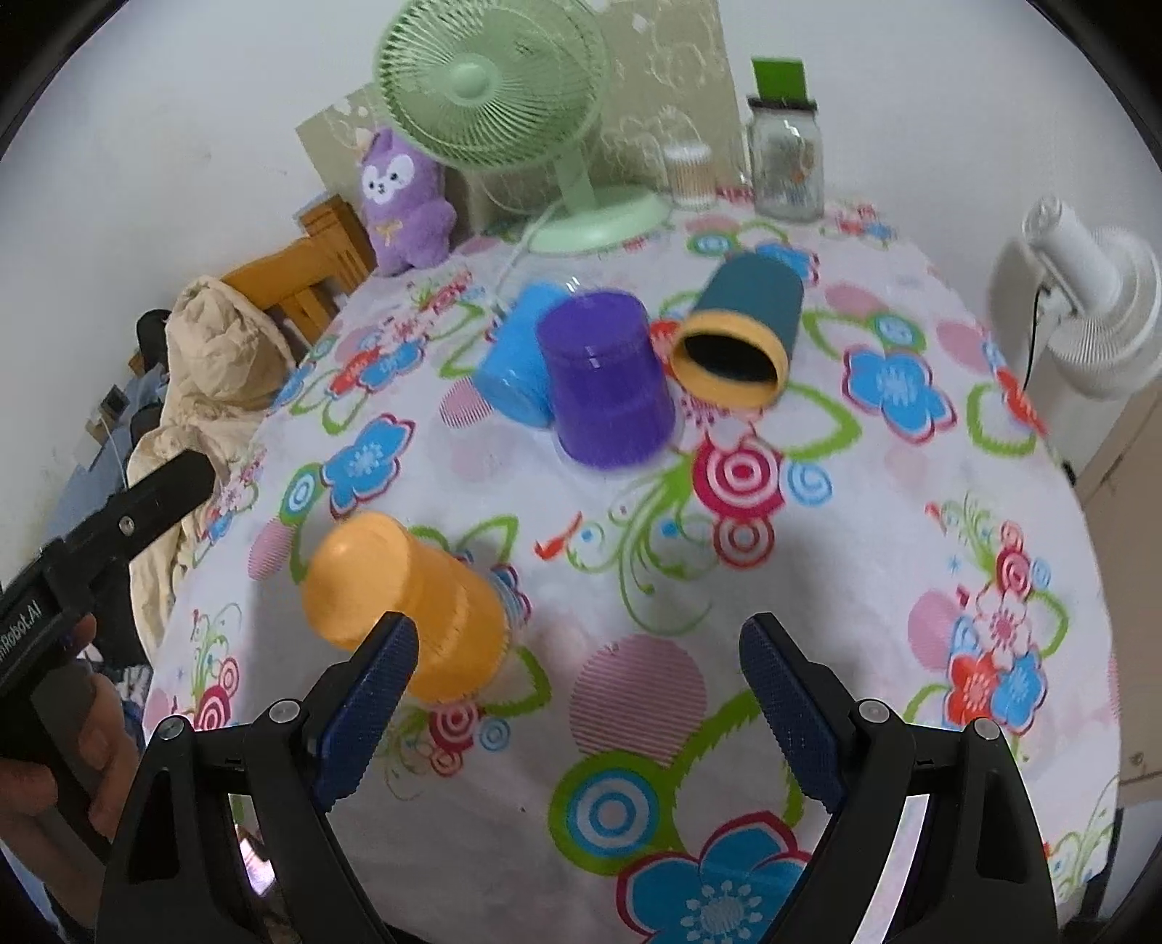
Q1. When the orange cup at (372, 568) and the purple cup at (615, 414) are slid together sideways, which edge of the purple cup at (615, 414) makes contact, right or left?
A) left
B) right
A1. A) left

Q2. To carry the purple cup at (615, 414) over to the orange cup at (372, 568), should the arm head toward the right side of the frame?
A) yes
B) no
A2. B) no

